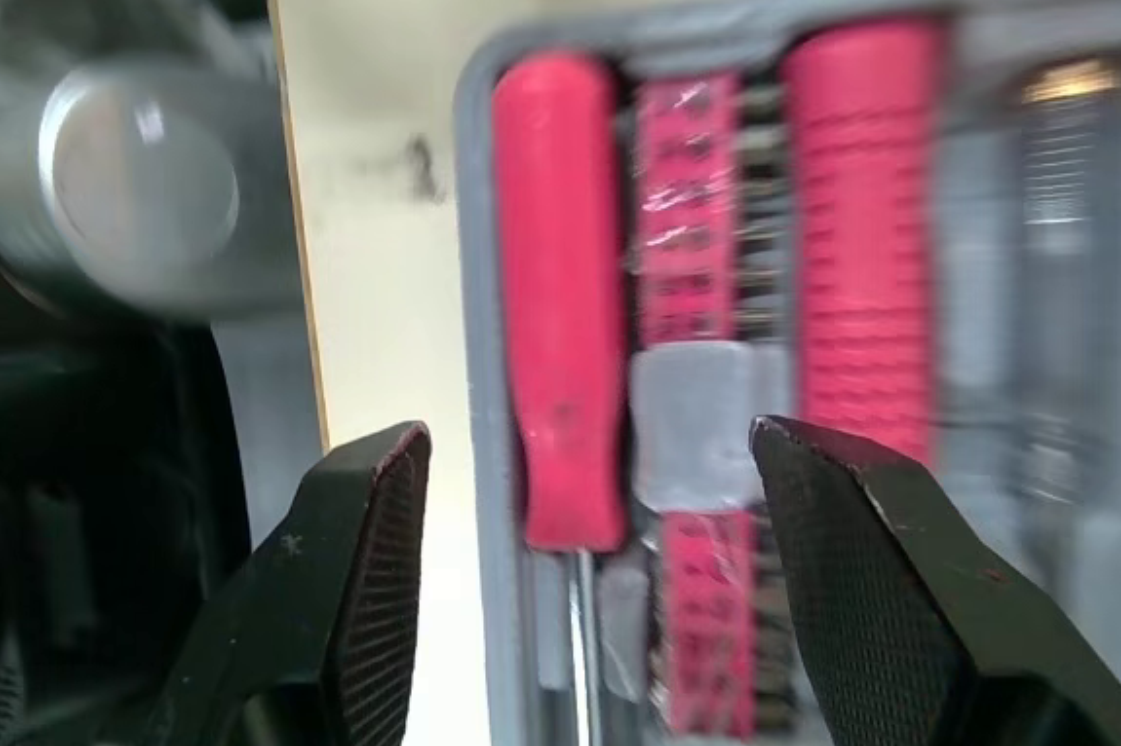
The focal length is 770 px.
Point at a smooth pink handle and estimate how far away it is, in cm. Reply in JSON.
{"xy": [554, 100], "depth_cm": 13.6}
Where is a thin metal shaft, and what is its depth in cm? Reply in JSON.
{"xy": [585, 635], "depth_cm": 16.1}
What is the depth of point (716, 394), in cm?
14.1
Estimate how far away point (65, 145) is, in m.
0.258
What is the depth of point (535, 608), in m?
0.163
